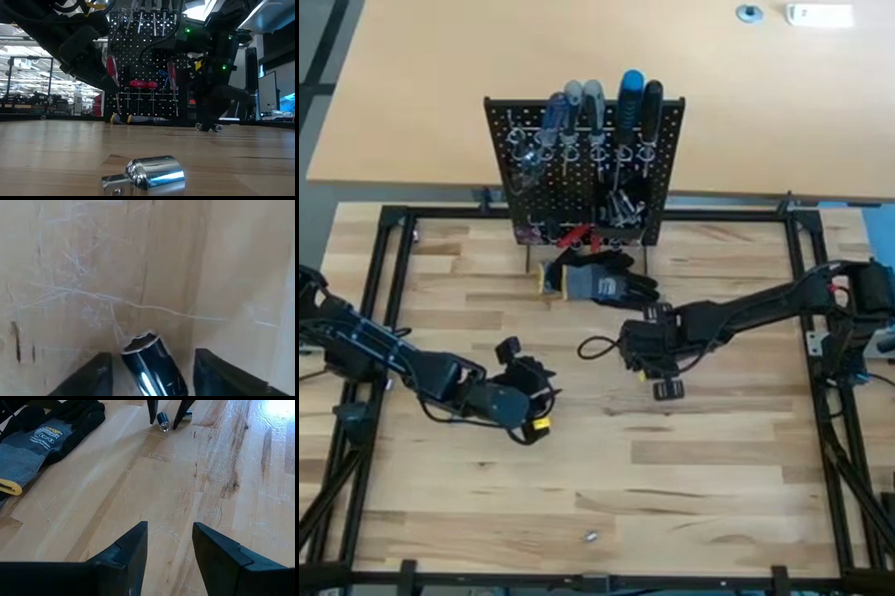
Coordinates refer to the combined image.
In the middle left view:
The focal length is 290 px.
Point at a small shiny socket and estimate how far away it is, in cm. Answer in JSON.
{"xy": [155, 373], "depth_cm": 9.9}
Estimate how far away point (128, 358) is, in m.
0.101
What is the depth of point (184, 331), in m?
0.115
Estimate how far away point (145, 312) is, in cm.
11.1
